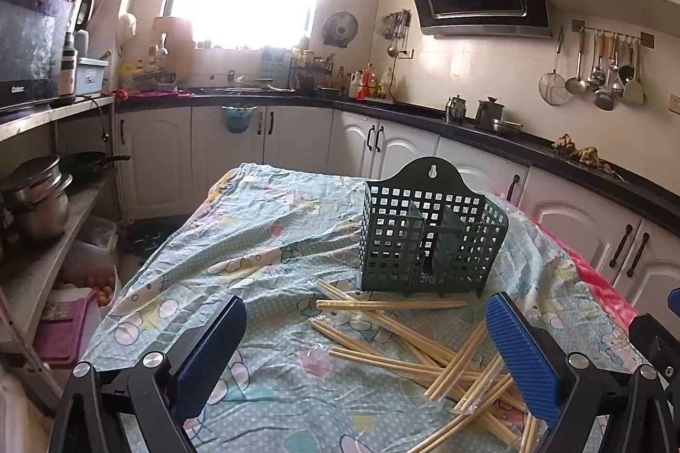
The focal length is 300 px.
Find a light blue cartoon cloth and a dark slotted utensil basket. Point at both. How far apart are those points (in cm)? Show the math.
Light blue cartoon cloth: at (297, 429), depth ≈ 18.0 cm
Dark slotted utensil basket: at (430, 233), depth ≈ 33.6 cm
Offset across the image ≈ 19.4 cm
Depth offset = 33.6 - 18.0 = 15.6 cm
Distance = √(offset across the image² + depth offset²) = √(19.4² + 15.6²) = 24.9 cm
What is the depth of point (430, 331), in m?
0.304
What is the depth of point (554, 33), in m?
0.983
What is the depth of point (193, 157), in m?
1.313
